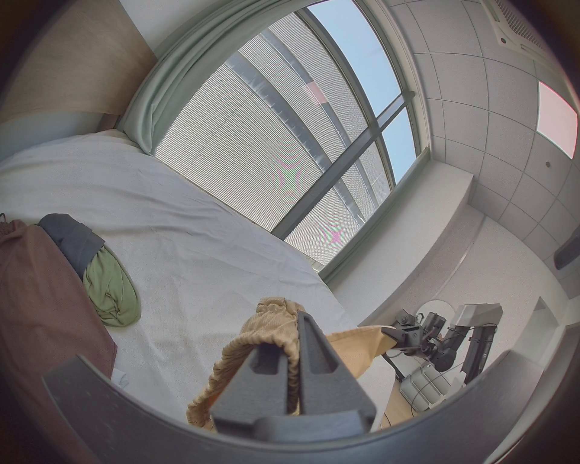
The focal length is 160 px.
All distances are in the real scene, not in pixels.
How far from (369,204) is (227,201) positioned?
1769 mm

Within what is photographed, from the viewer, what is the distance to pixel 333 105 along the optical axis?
116.3 centimetres

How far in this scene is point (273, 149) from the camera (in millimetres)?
1180

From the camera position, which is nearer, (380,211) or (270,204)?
(270,204)

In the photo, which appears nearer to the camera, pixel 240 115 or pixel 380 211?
pixel 240 115

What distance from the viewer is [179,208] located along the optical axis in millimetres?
578

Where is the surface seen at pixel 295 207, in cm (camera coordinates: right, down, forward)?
(5.9, -26.0, 159.8)

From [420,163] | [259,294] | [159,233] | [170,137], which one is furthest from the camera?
[420,163]

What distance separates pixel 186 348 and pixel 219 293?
198mm

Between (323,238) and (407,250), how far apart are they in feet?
3.728

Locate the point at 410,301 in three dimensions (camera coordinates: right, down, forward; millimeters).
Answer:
(1880, 1068, 1919)

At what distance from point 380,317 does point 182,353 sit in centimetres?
268.7

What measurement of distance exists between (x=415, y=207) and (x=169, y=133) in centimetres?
278.9

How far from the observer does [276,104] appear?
3.196ft

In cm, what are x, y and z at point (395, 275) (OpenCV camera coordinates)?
(133.6, 55.0, 170.2)

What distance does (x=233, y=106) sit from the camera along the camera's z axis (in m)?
0.856

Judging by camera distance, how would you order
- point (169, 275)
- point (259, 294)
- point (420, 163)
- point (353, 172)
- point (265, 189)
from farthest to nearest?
point (420, 163)
point (353, 172)
point (265, 189)
point (259, 294)
point (169, 275)

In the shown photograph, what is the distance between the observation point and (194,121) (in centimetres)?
78.7

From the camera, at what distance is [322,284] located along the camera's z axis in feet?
4.283

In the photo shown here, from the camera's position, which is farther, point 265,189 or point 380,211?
point 380,211

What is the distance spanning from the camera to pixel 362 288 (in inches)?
73.87

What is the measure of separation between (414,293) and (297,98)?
2.910 meters

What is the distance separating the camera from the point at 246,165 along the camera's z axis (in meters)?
1.149
